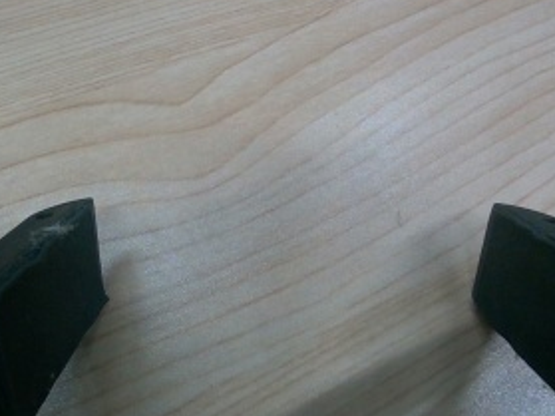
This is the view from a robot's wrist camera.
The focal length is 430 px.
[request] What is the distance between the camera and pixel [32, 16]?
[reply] I'd estimate 5.3in.
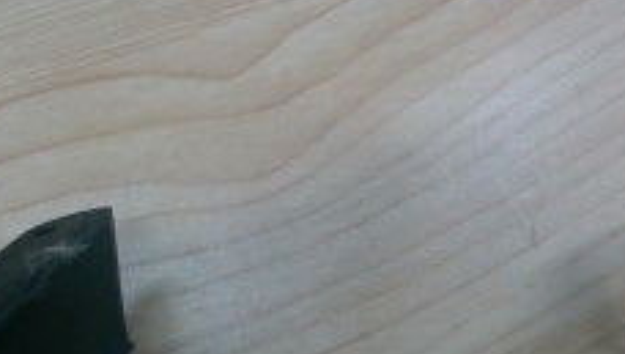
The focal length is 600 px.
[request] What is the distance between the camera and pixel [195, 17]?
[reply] I'd estimate 5.4in.
